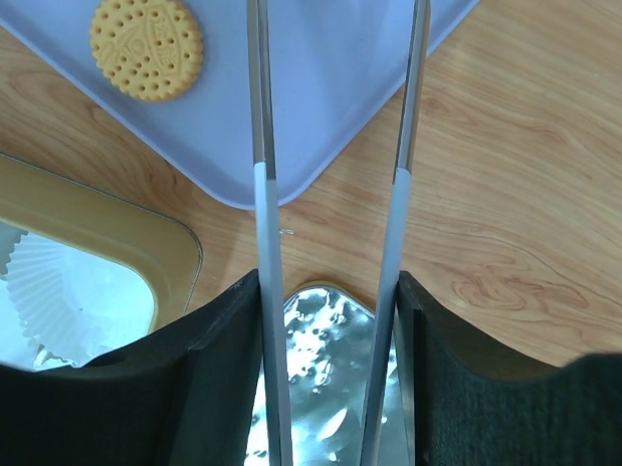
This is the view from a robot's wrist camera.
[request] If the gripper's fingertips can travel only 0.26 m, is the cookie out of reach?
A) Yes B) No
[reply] B
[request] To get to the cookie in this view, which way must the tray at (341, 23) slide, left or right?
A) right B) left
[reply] B
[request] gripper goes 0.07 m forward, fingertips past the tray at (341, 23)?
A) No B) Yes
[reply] A
